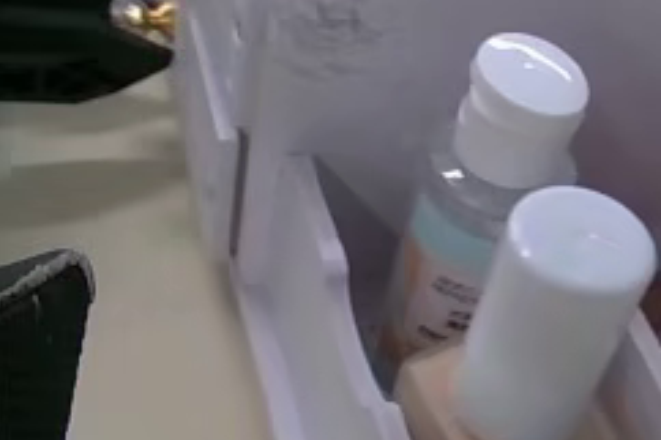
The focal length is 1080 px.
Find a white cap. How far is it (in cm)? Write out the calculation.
Pixel: (574, 260)
Edge pixels: (481, 294), (615, 349)
Size in the image = sqrt((615 - 481)^2 + (349 - 294)^2) = 145 px
Real size ≈ 2.3 cm
Distance from the camera = focal length * real size / size in the image = 1080 * 2.3 / 145 = 17.1 cm
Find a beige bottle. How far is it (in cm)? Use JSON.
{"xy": [509, 427], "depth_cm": 18.3}
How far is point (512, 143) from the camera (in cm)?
20.1
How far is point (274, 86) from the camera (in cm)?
23.7
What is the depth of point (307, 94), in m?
0.238
